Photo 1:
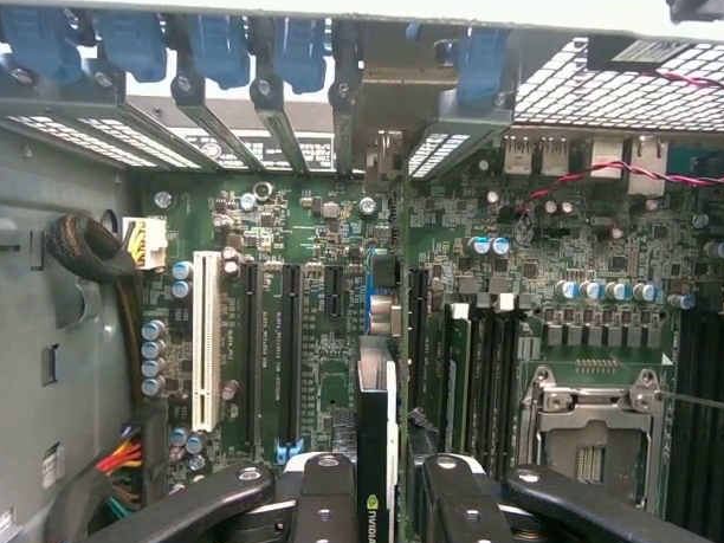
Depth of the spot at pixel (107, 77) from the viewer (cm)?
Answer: ~11.7 cm
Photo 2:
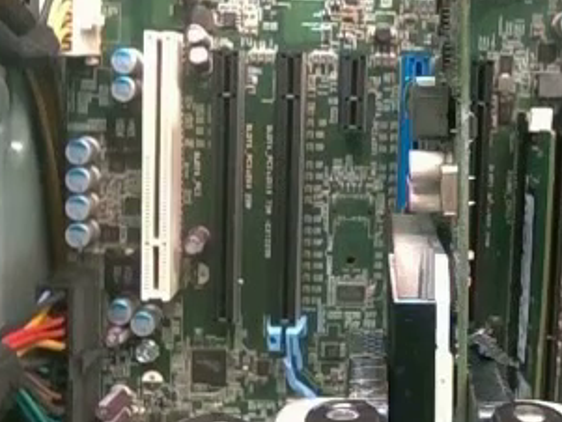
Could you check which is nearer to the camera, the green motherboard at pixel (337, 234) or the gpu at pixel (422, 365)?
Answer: the gpu
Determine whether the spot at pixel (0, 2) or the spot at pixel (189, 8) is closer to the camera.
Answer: the spot at pixel (0, 2)
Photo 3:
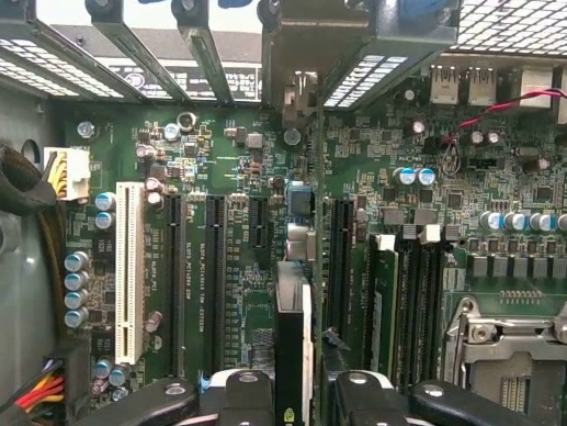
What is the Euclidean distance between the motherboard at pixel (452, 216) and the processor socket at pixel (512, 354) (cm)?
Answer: ~7.7 cm
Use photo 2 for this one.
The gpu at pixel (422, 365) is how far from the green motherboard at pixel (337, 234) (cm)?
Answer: ~12.8 cm
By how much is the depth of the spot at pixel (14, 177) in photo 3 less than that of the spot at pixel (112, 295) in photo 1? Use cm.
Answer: 5.5 cm
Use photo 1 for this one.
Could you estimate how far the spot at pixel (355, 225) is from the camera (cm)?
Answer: ~23.2 cm
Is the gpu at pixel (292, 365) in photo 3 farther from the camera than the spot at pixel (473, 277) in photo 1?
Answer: no
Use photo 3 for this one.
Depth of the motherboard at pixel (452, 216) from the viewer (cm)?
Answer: ~21.9 cm
